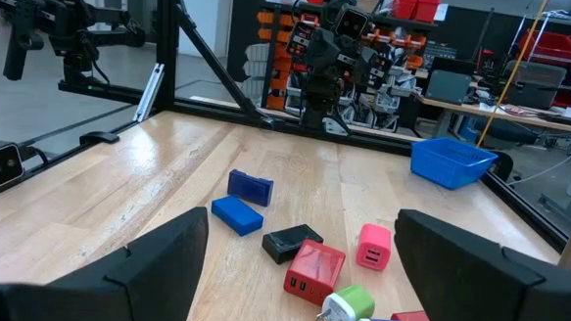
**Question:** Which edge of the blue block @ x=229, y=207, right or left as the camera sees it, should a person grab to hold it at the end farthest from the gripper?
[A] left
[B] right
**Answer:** [A] left

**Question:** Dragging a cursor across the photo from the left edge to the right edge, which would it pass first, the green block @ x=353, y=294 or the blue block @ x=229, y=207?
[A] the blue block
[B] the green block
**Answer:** [A] the blue block

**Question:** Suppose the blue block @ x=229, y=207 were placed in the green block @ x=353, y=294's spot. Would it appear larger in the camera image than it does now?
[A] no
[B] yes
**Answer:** [B] yes

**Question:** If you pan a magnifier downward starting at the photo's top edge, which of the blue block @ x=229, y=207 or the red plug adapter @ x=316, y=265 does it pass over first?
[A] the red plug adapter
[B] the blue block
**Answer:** [B] the blue block

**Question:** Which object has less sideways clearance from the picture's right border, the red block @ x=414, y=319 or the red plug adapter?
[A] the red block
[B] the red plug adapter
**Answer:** [A] the red block

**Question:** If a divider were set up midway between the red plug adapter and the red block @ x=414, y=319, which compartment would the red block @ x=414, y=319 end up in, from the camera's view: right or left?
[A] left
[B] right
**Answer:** [B] right

